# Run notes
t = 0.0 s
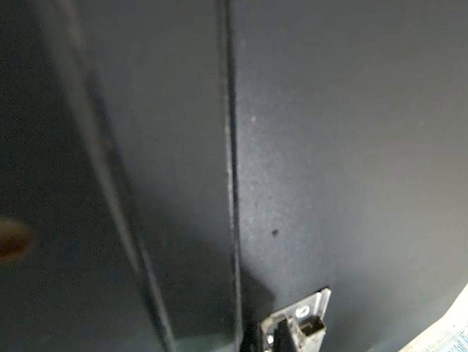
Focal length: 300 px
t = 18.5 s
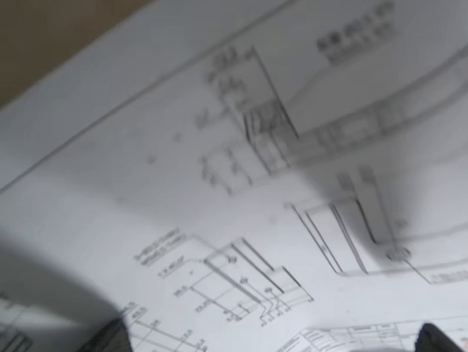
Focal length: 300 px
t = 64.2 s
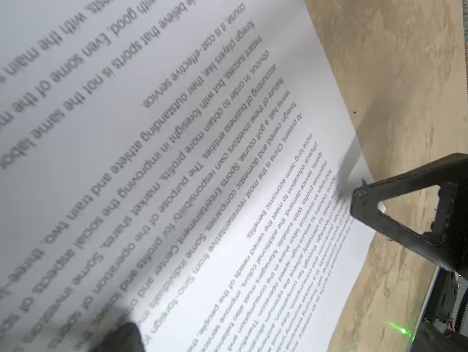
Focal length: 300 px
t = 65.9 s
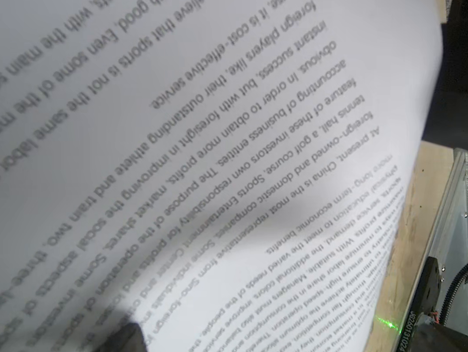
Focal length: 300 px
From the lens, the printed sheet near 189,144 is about 9.3 cm away.
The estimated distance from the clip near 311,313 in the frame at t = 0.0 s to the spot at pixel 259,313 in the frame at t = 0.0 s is 3.2 cm.
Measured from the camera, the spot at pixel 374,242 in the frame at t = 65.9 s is 13.0 cm away.
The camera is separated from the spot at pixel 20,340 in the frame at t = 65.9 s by 8.5 cm.
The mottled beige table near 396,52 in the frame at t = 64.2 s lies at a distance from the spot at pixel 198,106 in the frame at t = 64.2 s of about 17.1 cm.
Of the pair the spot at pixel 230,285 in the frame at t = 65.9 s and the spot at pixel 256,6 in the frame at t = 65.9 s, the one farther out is the spot at pixel 230,285 in the frame at t = 65.9 s.
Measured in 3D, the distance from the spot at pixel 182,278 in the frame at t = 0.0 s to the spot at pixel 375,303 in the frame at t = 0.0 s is 12.3 cm.
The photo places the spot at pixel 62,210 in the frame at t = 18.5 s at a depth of 7.9 cm.
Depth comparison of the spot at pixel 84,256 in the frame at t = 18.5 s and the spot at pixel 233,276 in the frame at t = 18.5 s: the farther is the spot at pixel 233,276 in the frame at t = 18.5 s.
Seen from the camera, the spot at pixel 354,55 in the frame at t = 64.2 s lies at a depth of 16.8 cm.
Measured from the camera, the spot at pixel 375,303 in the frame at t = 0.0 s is 14.9 cm away.
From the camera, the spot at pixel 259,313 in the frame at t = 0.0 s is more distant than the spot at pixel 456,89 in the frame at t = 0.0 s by 2.6 cm.
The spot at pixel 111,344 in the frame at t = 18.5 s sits 9.0 cm from the camera.
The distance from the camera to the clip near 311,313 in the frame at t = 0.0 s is 11.9 cm.
